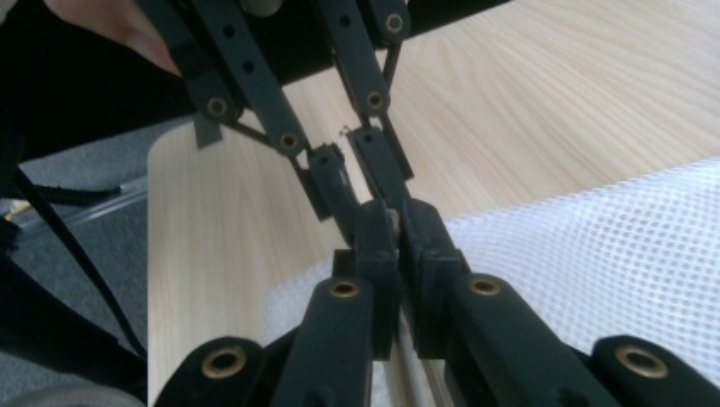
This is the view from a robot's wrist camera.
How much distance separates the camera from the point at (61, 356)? 31.7 cm.
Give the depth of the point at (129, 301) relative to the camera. 98.5 cm.
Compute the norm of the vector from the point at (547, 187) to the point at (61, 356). 40.7 cm.
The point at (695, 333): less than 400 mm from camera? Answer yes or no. Yes.
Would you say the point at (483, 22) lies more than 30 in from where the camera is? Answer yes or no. No.
